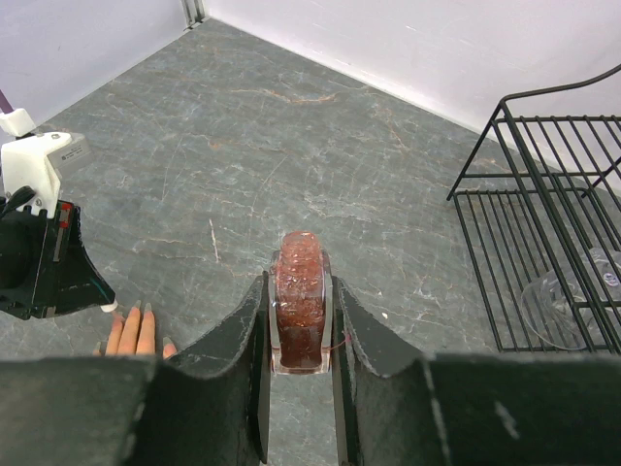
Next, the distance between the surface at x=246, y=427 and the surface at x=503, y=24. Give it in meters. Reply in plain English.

The 3D distance between the surface at x=246, y=427 and the surface at x=503, y=24 comes to 0.603 meters.

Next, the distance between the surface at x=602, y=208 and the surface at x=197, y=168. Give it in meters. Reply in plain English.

The 3D distance between the surface at x=602, y=208 and the surface at x=197, y=168 comes to 0.567 meters.

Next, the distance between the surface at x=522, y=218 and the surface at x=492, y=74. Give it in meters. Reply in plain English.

The 3D distance between the surface at x=522, y=218 and the surface at x=492, y=74 comes to 0.222 meters.

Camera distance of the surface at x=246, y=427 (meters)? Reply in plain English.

Looking through the camera, the surface at x=246, y=427 is about 0.074 meters away.

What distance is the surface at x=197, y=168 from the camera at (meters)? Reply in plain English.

Seen from the camera, the surface at x=197, y=168 lies at a depth of 0.553 meters.

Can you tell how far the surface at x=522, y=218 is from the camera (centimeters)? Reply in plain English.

The depth of the surface at x=522, y=218 is 51.0 centimeters.

